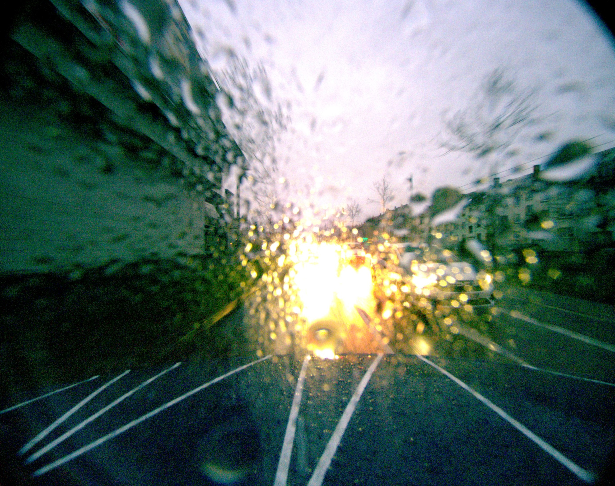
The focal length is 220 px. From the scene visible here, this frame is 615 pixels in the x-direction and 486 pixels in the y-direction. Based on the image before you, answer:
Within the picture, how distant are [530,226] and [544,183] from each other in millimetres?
7543

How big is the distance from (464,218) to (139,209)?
63.5 meters

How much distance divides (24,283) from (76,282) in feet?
6.16

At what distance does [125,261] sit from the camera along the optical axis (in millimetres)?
14720

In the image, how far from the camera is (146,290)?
7.72 m

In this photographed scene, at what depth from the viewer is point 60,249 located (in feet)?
35.3

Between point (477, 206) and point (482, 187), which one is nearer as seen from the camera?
point (482, 187)

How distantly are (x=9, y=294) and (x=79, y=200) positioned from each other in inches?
273

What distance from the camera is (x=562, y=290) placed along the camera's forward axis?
6.15 meters

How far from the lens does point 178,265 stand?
645 inches

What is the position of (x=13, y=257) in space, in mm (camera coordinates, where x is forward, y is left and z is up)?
(9029, 12331, -492)

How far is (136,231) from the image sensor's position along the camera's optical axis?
15.7 metres

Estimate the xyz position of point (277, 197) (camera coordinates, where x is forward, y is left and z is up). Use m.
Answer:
(22.39, 3.30, 4.99)

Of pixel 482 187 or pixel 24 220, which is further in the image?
pixel 482 187

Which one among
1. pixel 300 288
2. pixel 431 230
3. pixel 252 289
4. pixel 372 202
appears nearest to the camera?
pixel 252 289

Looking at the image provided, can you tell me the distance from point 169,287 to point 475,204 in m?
61.7

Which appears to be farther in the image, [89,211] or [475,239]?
[475,239]

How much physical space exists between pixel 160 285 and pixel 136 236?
1001 cm

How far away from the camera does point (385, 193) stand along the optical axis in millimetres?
22085

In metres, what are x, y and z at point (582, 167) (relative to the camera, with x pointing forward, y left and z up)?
(32.89, -41.72, 11.87)

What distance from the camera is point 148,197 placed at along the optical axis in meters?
17.0

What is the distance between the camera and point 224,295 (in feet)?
20.8

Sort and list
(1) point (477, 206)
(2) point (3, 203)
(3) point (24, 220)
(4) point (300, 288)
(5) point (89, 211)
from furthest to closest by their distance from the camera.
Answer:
(1) point (477, 206), (5) point (89, 211), (3) point (24, 220), (2) point (3, 203), (4) point (300, 288)
